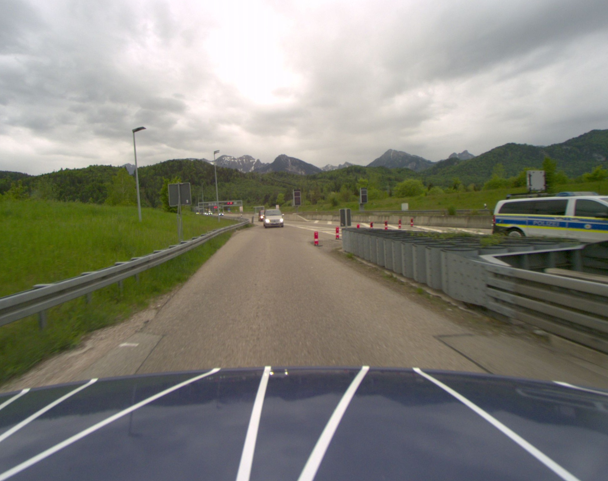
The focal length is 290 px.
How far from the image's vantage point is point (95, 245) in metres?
8.29

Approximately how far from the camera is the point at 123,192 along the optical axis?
151 ft

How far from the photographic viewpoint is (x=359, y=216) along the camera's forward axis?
118 feet

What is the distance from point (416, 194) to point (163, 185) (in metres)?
60.5

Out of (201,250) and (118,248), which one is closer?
(118,248)

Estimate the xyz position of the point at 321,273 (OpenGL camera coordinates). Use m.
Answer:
(0.42, -0.92, -8.60)

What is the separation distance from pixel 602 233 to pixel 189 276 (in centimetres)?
1269

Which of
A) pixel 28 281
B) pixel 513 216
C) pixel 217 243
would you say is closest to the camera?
pixel 28 281

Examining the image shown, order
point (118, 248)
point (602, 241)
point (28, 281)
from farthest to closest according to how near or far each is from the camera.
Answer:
point (602, 241)
point (118, 248)
point (28, 281)

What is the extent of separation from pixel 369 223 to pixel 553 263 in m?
28.6

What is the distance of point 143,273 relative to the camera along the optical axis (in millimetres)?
6062

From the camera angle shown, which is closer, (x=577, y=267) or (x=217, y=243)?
(x=577, y=267)

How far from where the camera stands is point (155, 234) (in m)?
14.6

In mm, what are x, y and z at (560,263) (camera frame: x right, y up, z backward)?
(4231, -361, -5493)

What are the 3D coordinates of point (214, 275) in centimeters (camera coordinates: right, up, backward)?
(-264, -100, -824)

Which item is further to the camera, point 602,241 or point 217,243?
point 217,243

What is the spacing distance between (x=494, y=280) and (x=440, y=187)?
72.0 m

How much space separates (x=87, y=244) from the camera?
8134 millimetres

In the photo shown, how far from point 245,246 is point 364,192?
50.0 metres

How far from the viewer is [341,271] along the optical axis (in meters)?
8.88

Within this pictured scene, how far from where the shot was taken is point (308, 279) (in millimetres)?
7749

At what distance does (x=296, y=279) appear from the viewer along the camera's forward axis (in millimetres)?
7769

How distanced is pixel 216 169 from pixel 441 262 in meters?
38.5
